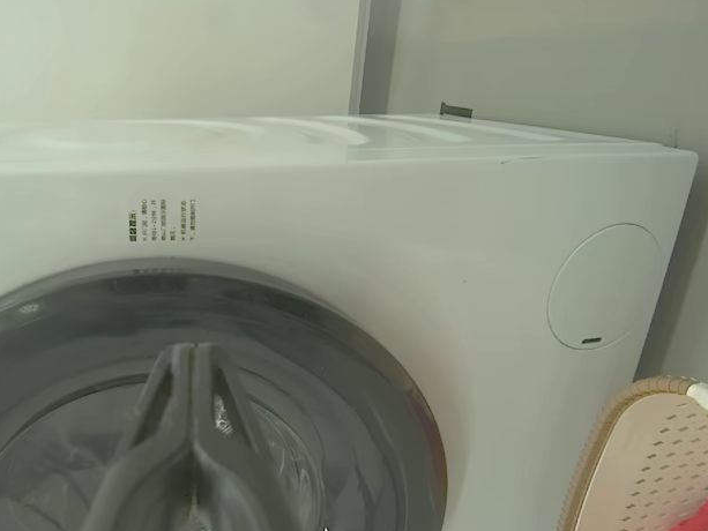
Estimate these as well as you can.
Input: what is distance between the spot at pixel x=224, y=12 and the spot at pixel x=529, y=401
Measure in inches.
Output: It's about 28.1 in.
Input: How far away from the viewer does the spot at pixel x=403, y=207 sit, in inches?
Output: Looks like 17.7 in.
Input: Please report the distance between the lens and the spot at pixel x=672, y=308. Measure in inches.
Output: 22.5 in, roughly.
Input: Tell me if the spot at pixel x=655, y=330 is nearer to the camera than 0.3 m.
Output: no
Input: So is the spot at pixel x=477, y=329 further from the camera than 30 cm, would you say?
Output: yes
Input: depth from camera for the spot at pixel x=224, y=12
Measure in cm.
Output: That's 90.7 cm.
